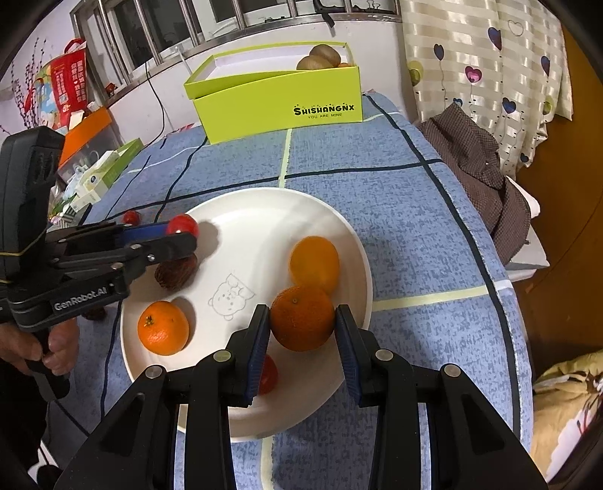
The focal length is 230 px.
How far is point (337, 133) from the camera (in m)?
0.29
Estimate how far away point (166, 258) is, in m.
0.14
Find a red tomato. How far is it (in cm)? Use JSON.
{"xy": [268, 380], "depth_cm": 11.1}
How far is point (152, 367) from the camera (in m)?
0.07
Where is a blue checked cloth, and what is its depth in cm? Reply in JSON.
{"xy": [428, 244], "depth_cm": 16.0}
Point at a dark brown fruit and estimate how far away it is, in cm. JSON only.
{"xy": [172, 274], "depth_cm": 16.6}
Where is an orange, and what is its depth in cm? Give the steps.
Position in the image: (302, 313)
Opposite edges: (302, 286), (302, 351)
Apparent size = 351 - 286 = 65 px
Real size ≈ 3.3 cm
Distance from the camera = focal length · real size / apparent size = 230 · 3.3 / 65 = 11.7 cm
